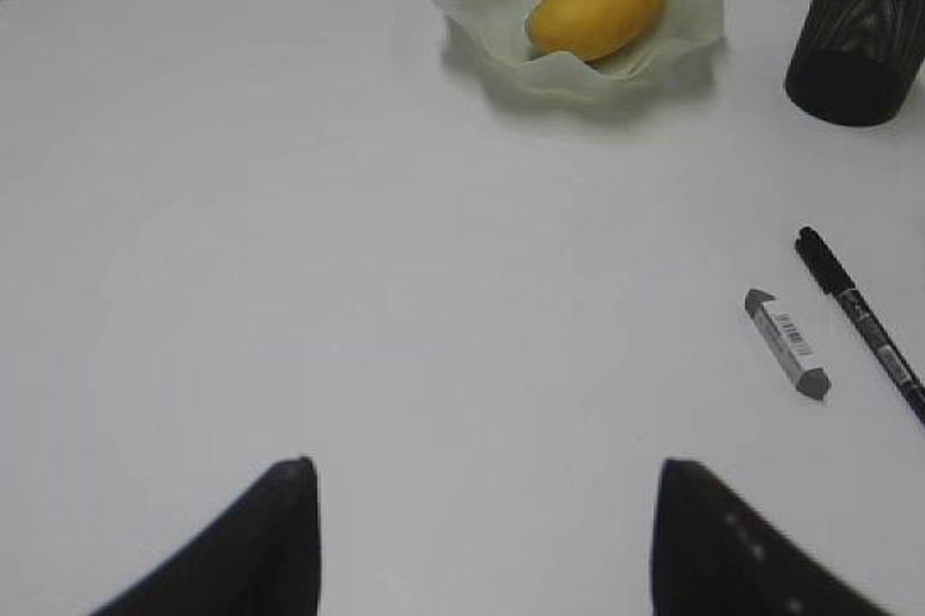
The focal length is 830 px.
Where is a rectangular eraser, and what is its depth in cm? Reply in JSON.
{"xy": [788, 343], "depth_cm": 41.9}
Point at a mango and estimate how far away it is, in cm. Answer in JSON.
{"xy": [610, 2], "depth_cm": 56.0}
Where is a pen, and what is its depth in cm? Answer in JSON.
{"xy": [825, 267], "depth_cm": 46.2}
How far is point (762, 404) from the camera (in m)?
0.412
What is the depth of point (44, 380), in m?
0.415
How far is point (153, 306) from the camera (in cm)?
44.7
